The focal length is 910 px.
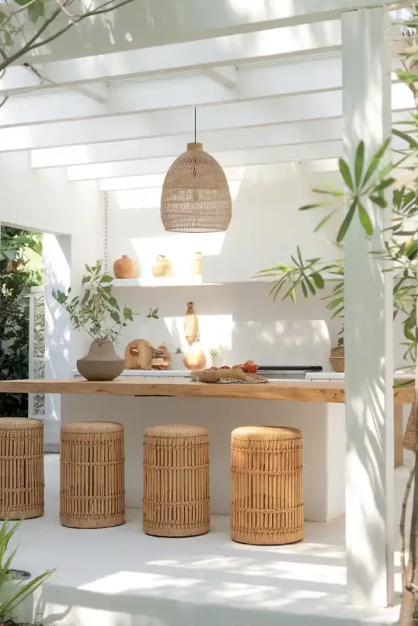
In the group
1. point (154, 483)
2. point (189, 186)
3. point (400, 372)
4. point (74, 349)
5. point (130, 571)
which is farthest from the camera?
point (74, 349)

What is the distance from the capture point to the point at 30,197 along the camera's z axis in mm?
9241

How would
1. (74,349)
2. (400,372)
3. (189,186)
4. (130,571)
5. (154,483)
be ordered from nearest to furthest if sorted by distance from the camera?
(400,372), (130,571), (154,483), (189,186), (74,349)

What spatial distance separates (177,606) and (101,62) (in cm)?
370

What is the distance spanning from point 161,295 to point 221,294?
0.80 metres

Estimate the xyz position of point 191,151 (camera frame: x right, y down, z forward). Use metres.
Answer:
(-0.13, -1.18, 6.71)

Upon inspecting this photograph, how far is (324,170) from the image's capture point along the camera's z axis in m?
9.68

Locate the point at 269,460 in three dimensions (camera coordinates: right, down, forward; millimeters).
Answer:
(343, 840, 5188)

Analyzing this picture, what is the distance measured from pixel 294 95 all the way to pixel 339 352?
3.82 metres

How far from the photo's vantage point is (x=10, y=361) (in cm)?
1182

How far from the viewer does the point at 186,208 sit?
6940 mm

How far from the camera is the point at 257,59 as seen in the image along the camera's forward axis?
5.43 m

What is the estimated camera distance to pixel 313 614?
12.3 feet

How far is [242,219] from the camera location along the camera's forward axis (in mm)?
9878

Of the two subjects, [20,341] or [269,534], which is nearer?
[269,534]

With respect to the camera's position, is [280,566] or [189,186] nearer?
[280,566]

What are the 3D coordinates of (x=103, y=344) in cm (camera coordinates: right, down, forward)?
(-74, 22, 642)

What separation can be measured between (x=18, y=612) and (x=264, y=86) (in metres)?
4.18

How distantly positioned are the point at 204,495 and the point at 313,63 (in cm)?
316

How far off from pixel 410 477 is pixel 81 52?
290cm

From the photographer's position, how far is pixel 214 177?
677cm

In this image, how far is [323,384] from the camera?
571 centimetres
